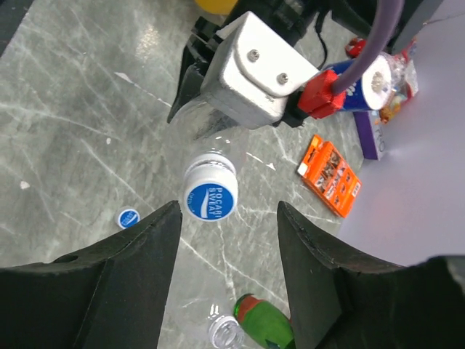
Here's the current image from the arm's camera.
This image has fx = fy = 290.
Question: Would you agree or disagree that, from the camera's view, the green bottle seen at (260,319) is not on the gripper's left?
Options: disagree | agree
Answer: agree

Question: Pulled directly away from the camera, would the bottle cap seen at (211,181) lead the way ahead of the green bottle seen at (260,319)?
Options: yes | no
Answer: no

